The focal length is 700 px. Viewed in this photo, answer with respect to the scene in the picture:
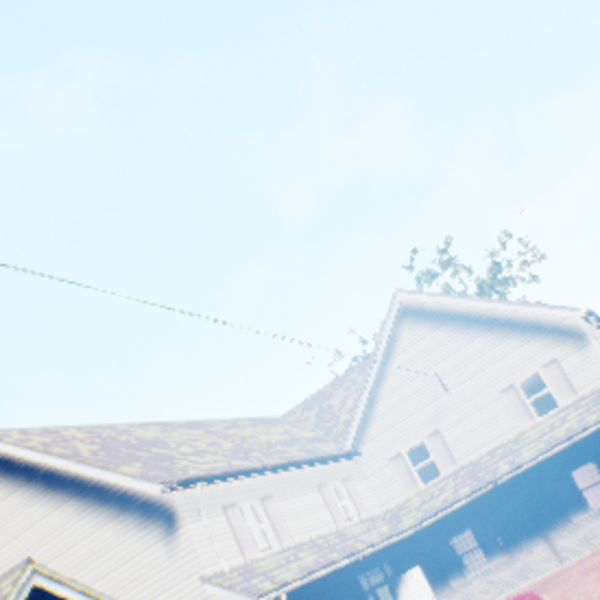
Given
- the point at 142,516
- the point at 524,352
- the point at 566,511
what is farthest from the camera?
the point at 524,352

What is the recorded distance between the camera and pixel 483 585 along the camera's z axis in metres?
23.3

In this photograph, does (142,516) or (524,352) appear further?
(524,352)

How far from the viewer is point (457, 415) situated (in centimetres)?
2463

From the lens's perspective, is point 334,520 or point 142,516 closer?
point 142,516

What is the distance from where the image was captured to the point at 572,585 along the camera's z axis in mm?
15307

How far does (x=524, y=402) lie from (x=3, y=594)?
1675 centimetres

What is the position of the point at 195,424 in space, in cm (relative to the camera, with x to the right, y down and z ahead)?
(-390, 503, 2833)

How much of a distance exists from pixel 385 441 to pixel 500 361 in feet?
17.8

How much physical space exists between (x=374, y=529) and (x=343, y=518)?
1114mm

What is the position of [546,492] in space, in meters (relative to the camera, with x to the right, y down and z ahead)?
(8.50, 6.63, 22.57)

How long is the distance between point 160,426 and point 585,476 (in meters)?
16.3

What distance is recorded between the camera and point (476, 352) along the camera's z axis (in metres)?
24.5

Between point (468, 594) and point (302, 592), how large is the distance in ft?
24.3

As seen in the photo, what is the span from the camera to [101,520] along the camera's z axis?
19354 millimetres

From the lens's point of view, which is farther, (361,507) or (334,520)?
(361,507)

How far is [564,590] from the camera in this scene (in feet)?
50.5

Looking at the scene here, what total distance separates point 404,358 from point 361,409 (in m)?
2.53

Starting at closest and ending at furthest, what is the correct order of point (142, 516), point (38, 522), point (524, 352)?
point (142, 516) < point (38, 522) < point (524, 352)

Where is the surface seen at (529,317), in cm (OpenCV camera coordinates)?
(818, 68, 2368)

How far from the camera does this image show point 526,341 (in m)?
23.6

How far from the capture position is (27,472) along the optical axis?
69.0ft

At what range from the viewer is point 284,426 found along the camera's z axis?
30998 mm
